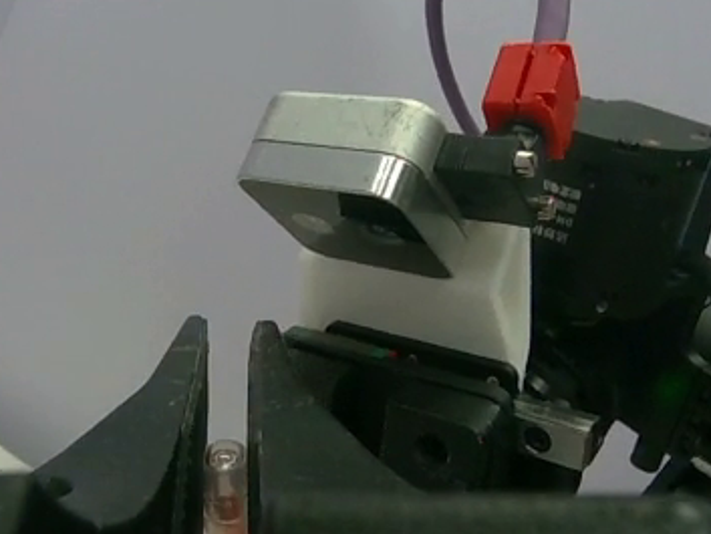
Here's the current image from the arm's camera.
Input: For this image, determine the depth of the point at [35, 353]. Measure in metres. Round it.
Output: 0.89 m
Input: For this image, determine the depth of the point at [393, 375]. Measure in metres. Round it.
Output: 0.17 m
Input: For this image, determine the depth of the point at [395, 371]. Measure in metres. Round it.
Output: 0.17 m
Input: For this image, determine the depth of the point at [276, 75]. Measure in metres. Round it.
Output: 0.80 m
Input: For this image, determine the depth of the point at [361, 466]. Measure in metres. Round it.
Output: 0.09 m
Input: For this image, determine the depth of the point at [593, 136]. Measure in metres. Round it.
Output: 0.21 m
